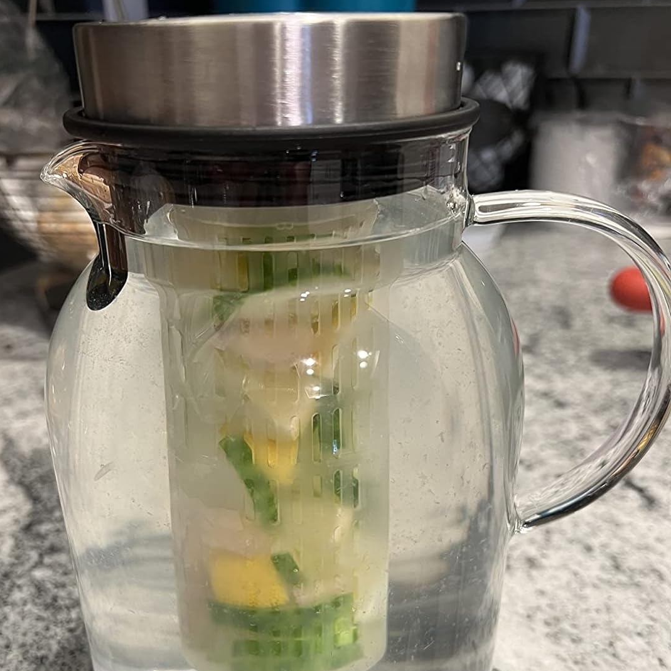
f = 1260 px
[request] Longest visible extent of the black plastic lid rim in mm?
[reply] About 106 mm
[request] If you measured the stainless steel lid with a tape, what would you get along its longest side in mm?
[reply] About 100 mm
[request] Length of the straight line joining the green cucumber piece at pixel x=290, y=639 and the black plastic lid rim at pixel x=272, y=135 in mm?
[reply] About 153 mm
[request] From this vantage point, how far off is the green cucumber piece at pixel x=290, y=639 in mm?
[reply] About 391 mm
